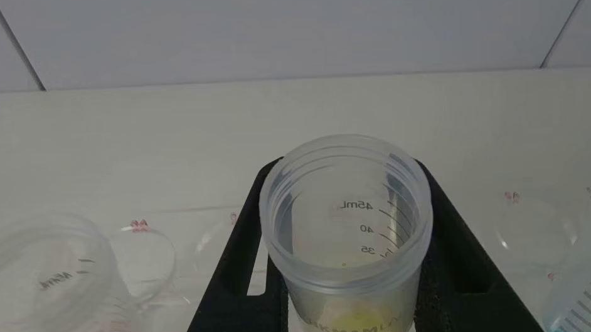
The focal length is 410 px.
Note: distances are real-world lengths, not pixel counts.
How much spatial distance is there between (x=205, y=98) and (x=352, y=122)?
0.123m

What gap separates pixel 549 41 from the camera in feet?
1.128

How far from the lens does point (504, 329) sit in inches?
2.69

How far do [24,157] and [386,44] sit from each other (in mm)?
293

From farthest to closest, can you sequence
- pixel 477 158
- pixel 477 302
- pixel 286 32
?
1. pixel 286 32
2. pixel 477 158
3. pixel 477 302

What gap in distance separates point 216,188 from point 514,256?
0.194 meters

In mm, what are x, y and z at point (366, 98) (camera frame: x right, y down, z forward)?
(59, -56, 337)

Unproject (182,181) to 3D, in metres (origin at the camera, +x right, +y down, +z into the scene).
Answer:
(-0.077, 0.011, 0.282)

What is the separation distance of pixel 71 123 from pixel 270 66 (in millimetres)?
165

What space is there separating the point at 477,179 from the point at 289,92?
0.539 ft

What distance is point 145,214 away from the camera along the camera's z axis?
0.871 ft

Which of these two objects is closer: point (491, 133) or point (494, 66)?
point (491, 133)

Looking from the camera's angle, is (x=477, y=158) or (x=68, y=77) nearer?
(x=477, y=158)

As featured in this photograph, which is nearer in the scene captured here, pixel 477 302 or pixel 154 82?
pixel 477 302

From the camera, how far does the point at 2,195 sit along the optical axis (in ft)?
0.914

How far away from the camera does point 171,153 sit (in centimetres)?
30.1

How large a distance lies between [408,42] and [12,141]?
0.321 m

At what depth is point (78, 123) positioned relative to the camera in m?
0.325

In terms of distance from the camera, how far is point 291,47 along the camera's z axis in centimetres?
33.7

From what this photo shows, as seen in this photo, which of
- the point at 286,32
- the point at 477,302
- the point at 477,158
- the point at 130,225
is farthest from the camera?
the point at 286,32

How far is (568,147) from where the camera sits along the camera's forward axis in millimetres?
297

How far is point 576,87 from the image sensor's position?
1.127 feet

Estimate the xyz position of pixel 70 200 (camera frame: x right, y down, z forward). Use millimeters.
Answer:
(-150, 24, 274)
